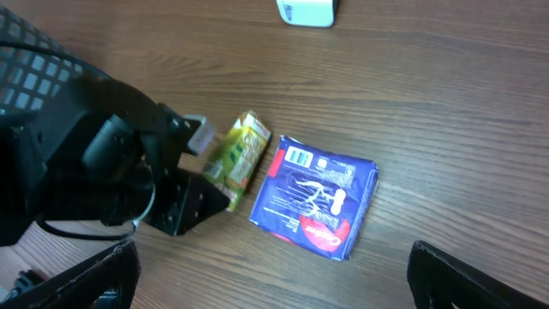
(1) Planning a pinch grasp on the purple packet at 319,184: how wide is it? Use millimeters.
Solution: 125 mm.
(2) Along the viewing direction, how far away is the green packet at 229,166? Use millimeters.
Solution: 380 mm.
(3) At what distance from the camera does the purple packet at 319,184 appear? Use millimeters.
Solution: 330 mm.
